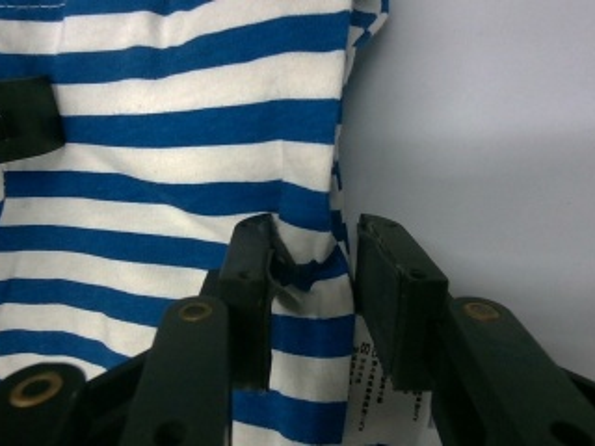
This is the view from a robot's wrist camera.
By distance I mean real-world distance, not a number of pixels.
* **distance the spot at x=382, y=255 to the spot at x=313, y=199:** 1.7 cm
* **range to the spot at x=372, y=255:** 8.0 cm
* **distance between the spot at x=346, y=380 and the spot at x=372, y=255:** 2.6 cm
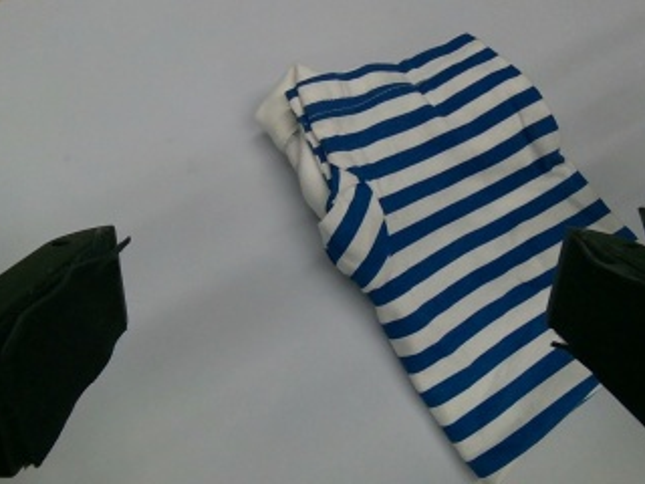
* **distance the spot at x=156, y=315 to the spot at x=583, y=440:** 22.7 cm
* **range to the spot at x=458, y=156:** 23.9 cm
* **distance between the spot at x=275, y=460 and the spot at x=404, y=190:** 14.3 cm
